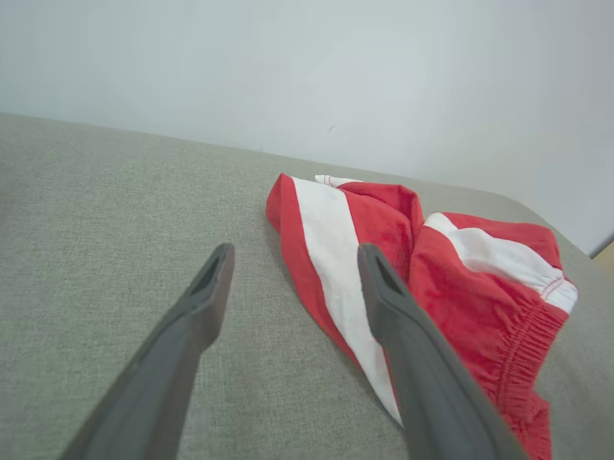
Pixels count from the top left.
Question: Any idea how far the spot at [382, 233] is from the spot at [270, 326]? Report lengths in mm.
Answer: Roughly 98 mm in a straight line.

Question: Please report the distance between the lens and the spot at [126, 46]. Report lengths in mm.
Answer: Close to 397 mm.

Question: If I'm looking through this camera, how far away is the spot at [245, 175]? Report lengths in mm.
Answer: Estimated at 316 mm.

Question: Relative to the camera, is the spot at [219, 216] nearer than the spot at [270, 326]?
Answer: no

